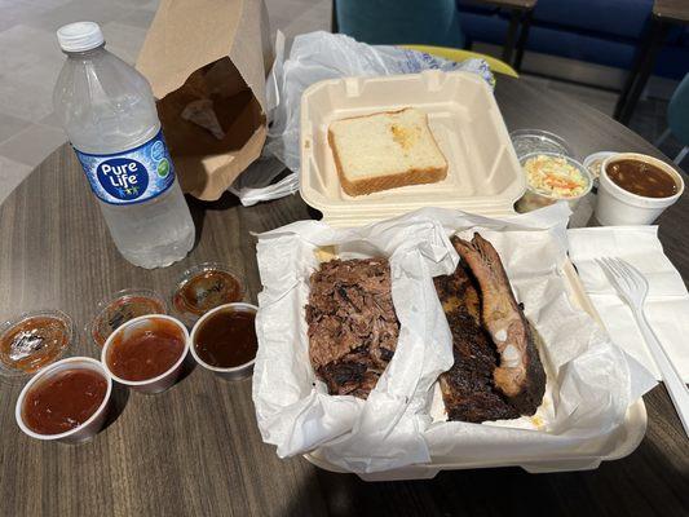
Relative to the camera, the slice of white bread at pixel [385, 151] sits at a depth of 560 mm.
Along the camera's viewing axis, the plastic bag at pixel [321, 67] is 618 mm out.
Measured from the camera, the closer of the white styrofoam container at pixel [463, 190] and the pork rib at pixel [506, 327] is the pork rib.
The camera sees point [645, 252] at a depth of 500 mm.
